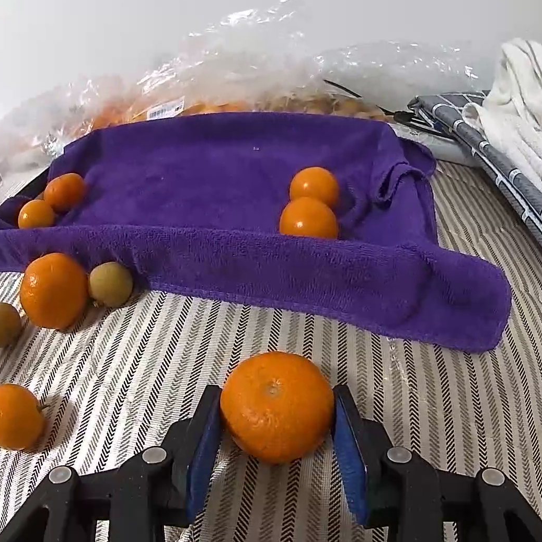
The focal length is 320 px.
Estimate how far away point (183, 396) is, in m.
0.129
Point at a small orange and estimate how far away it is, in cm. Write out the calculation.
Pixel: (307, 217)
Endpoints: (281, 214), (336, 219)
Apparent size = √((336 - 281)² + (219 - 214)²) = 55 px
True size ≈ 2.9 cm
Distance = focal length × true size / apparent size = 320 × 2.9 / 55 = 16.9 cm
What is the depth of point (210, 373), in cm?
13.6
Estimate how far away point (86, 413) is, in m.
0.123
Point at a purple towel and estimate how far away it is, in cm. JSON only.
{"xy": [185, 200], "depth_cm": 22.4}
